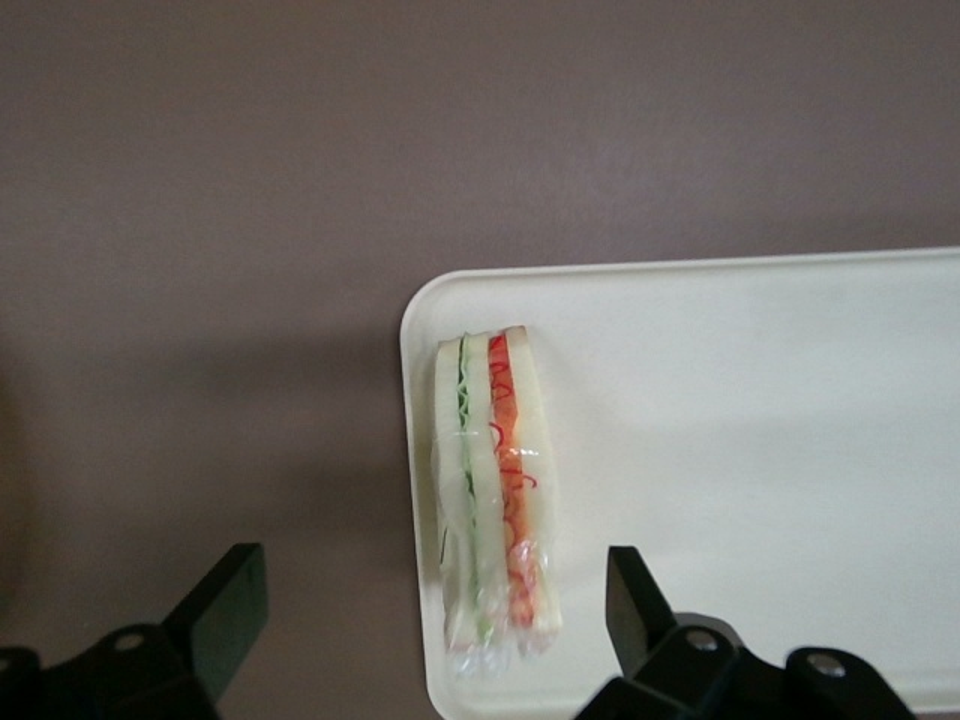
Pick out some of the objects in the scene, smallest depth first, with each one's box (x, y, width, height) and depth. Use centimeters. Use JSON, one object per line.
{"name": "wrapped sandwich", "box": [434, 327, 128, 348], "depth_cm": 24.8}
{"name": "white tray", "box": [400, 249, 560, 471], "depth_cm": 31.1}

